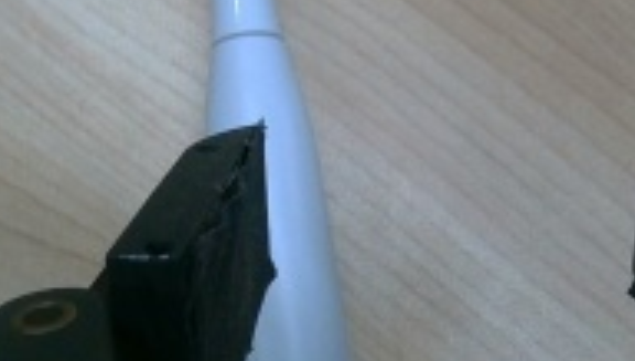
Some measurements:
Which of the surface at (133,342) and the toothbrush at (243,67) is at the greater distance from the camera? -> the toothbrush at (243,67)
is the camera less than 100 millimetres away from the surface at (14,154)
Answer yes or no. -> no
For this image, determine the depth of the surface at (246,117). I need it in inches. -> 6.0 inches
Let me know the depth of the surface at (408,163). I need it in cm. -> 16.9 centimetres
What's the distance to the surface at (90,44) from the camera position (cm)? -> 17.0 centimetres
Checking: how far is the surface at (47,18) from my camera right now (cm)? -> 17.0 centimetres
